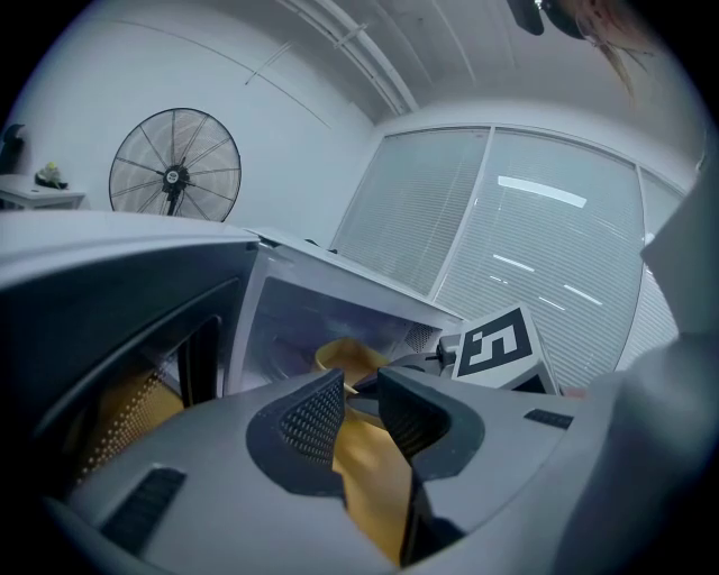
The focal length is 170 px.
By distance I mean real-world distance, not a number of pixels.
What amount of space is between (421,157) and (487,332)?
157.2cm

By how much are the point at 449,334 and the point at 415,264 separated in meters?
0.835

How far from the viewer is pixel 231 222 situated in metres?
1.125

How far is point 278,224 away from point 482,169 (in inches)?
63.01

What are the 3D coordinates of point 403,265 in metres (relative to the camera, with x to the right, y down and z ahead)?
(0.294, -0.136, 1.112)

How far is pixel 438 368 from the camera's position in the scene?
152mm

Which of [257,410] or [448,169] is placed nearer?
[257,410]

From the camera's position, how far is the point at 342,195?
1559mm

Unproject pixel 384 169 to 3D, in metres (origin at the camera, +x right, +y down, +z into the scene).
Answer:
(0.231, -1.091, 1.389)

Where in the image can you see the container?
(349,361)

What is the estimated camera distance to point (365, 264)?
1328 millimetres

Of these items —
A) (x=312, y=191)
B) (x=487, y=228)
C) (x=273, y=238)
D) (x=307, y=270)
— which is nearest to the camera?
(x=273, y=238)

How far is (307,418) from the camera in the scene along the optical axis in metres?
0.067

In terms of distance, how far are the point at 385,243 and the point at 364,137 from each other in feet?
4.366

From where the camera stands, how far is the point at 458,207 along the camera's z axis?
925 millimetres

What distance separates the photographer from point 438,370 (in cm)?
15.1

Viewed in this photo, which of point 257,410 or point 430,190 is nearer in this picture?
point 257,410

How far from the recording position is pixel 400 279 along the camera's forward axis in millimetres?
1110
